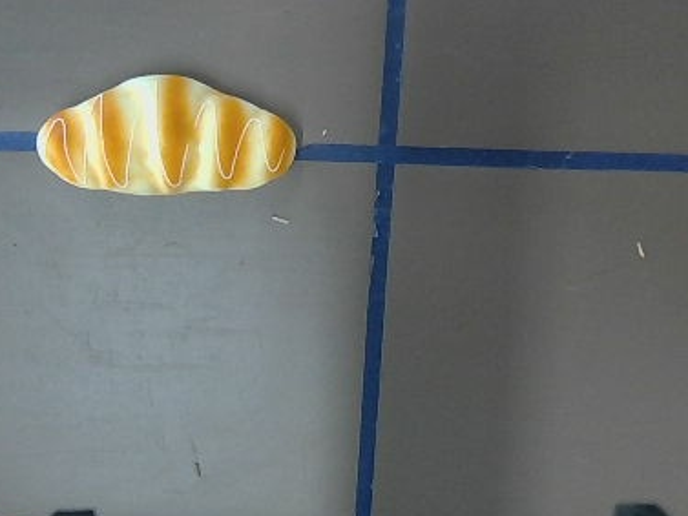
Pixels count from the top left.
From where the picture was taken, the point at <247, 28> is about 457mm away.
The point at <546, 199> lies at roughly 482mm from the camera.
In this image, the depth of the point at <30, 367> is roughly 489mm.
The point at <654, 186> is at a depth of 483mm.
Straight-line distance, the point at <247, 28> to the point at <654, 186>: 237mm.
